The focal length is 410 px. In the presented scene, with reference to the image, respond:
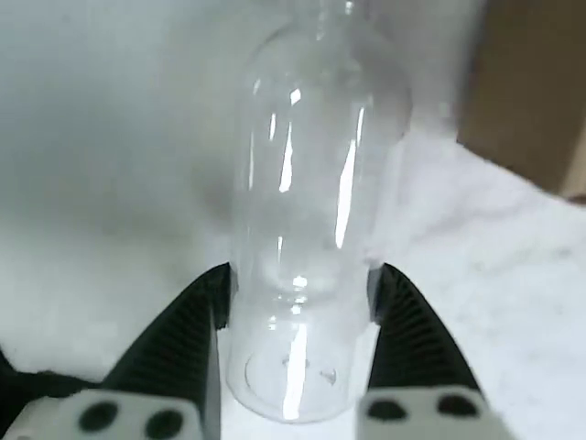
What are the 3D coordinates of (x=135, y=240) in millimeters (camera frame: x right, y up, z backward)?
(-58, -7, -144)

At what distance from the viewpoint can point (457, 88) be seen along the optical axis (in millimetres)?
126

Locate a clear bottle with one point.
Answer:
[311, 183]

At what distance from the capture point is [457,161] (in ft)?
0.44

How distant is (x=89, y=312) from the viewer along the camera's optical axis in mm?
156

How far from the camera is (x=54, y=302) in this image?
0.15 meters

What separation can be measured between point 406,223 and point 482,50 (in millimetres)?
57

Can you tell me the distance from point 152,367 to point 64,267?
8.2 centimetres

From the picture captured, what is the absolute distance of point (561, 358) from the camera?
166 millimetres

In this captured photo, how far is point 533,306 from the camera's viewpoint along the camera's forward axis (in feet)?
0.51

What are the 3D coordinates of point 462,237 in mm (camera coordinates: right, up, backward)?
(57, -6, -145)

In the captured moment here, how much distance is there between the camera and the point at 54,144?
0.13 metres

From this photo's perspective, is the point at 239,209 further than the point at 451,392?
Yes

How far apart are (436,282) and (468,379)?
2.75 inches

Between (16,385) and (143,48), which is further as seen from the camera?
(16,385)

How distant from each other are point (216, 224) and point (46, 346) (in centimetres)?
8.8

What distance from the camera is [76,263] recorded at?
0.484 feet
